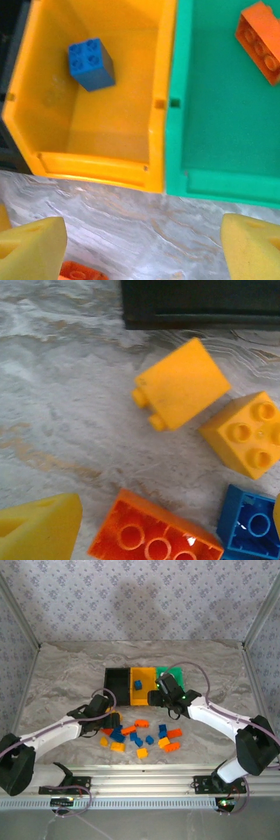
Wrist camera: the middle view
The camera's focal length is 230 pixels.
[INFO] lateral correction for the upturned blue brick at (247, 525): right
[INFO] camera-to-upturned blue brick at (247, 525) distance (cm): 13
[INFO] lateral and vertical TCP move to the upturned red-orange brick at (156, 533) (cm; count right and up as positive): [-1, -3]
[INFO] fingertips to the studs-up yellow-orange brick at (250, 433) (cm): 5
[INFO] three-part end effector move to the tipped yellow-orange brick at (180, 385) (cm; count right and up and forward as positive): [+0, +4, +4]
[INFO] the upturned red-orange brick at (156, 533) distance to camera (cm): 12
